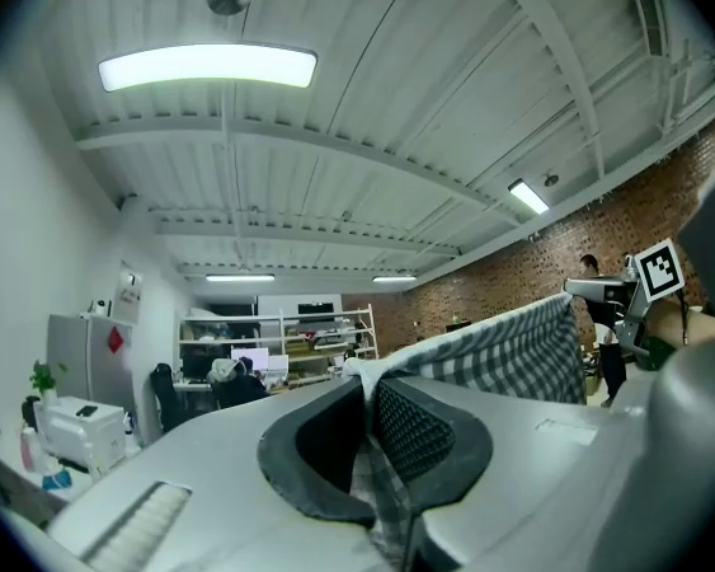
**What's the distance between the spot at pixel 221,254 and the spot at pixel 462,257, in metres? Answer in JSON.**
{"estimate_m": 4.743}

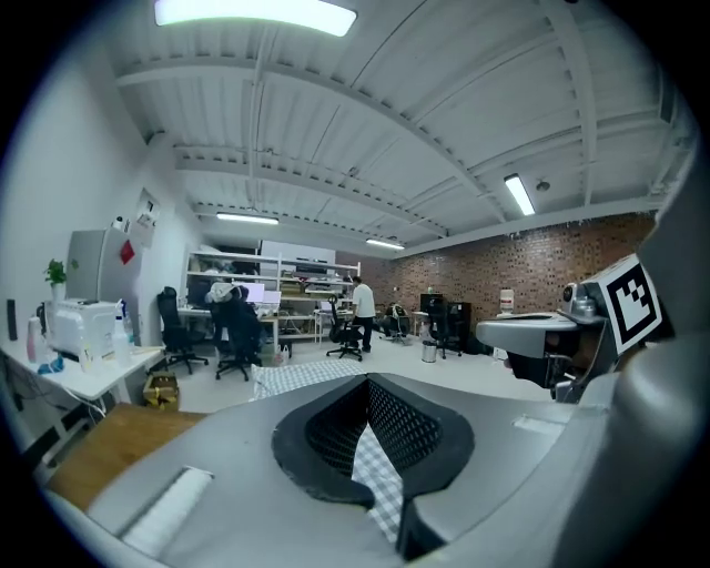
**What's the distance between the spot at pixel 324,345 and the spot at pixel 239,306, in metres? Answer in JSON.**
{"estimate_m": 2.073}

